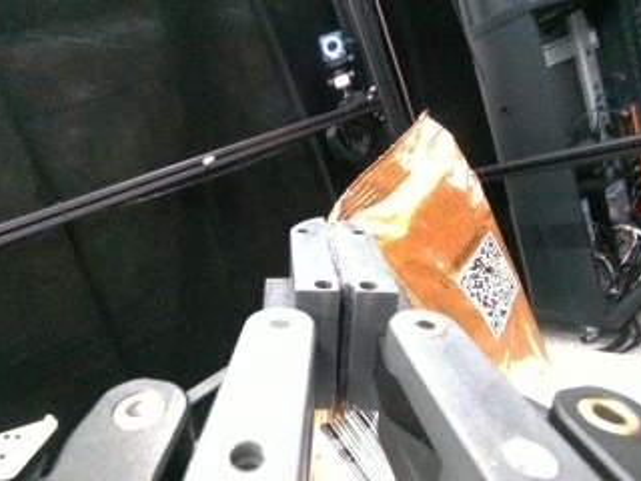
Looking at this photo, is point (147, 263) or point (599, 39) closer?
point (147, 263)

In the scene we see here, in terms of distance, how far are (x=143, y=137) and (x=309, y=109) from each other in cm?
51.4

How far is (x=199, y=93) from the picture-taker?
3.751 ft

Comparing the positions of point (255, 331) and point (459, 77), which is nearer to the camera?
point (255, 331)

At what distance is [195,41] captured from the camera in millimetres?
1143

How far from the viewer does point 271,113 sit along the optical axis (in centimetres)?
126.3

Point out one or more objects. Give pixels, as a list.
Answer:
- QR code (489, 279)

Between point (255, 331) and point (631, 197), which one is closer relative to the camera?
point (255, 331)

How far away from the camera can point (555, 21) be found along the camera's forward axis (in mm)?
1689

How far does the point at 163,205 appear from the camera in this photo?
1.066 meters

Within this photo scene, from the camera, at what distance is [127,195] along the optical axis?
997 mm

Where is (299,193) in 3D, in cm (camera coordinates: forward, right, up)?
(129.4, -6.5, 13.9)

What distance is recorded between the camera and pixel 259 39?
1.250 meters

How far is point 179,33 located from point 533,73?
1.029 metres

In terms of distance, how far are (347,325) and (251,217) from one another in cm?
113.4

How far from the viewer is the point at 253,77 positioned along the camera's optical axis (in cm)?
123.5

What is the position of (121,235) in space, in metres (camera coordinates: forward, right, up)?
(1.009, -0.477, 0.012)

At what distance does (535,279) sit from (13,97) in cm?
156.7
